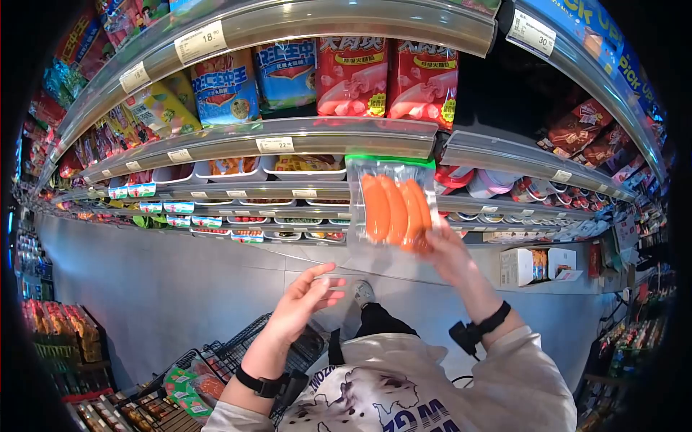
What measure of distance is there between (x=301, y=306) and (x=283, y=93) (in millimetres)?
333

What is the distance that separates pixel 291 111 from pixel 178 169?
51.9 cm

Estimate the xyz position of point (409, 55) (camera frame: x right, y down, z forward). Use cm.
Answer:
(8.3, -22.3, 23.2)

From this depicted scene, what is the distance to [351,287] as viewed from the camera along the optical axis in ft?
4.45

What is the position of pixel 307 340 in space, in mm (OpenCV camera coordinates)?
(-251, 762, 1229)

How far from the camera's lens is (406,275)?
51.59 inches

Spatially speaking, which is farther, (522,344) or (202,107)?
(202,107)

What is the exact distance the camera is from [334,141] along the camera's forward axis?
356 millimetres

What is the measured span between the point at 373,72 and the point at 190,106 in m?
0.33

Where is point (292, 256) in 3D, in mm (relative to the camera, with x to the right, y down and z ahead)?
(-360, 243, 1414)

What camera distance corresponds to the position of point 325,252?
1.37 m

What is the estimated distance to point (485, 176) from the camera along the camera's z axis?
0.54 m

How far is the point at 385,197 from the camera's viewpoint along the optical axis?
0.36 metres

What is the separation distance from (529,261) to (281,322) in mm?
1677

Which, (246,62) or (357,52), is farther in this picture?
(246,62)

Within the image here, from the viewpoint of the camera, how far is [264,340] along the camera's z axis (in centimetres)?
26.5

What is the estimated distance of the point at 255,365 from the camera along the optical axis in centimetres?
24.8

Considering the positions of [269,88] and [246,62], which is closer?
[246,62]

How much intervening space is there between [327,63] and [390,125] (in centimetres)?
13.5

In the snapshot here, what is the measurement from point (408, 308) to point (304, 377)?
3.184ft

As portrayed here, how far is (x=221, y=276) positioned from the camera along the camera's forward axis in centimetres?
150.8
